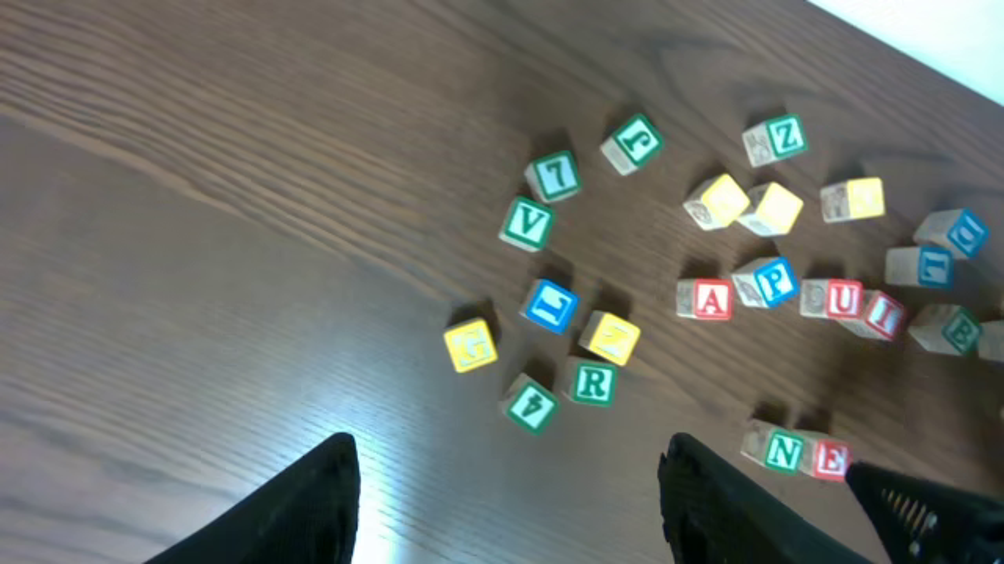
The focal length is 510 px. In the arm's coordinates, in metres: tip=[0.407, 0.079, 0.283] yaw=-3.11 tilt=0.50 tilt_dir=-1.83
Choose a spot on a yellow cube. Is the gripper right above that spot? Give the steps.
Yellow cube: at (468, 336)
Going straight down, the gripper lands at: (445, 339)
Error right in the picture ≈ 0.016 m
Error up in the picture ≈ 0.002 m
Picture right, in the arm's axes = (cos(yaw), sin(yaw)) = (cos(-3.11), sin(-3.11)) = (-1.000, -0.032)
Picture up, in the arm's axes = (-sin(yaw), cos(yaw)) = (0.032, -1.000)
Move = error right · picture right + error up · picture up = 0.016 · (-1.000, -0.032) + 0.002 · (0.032, -1.000) = (-0.016, -0.003) m
Target = tip + move = (0.407, 0.079) + (-0.016, -0.003) = (0.391, 0.076) m
Distance to move = √((-0.016)² + (-0.003)²) = 0.016 m
Lined up (within 0.02 m)? 0.016 < 0.02, so yes
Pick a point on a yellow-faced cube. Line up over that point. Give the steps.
Yellow-faced cube: at (769, 218)
Going straight down, the gripper lands at: (445, 339)
Error right in the picture ≈ 0.244 m
Error up in the picture ≈ 0.091 m
Picture right, in the arm's axes = (cos(yaw), sin(yaw)) = (cos(-3.11), sin(-3.11)) = (-1.000, -0.032)
Picture up, in the arm's axes = (-sin(yaw), cos(yaw)) = (0.032, -1.000)
Move = error right · picture right + error up · picture up = 0.244 · (-1.000, -0.032) + 0.091 · (0.032, -1.000) = (-0.241, -0.099) m
Target = tip + move = (0.407, 0.079) + (-0.241, -0.099) = (0.166, -0.020) m
Distance to move = √((-0.241)² + (-0.099)²) = 0.261 m
Lined up already (within 0.02 m)? 0.261 ≥ 0.02, so no
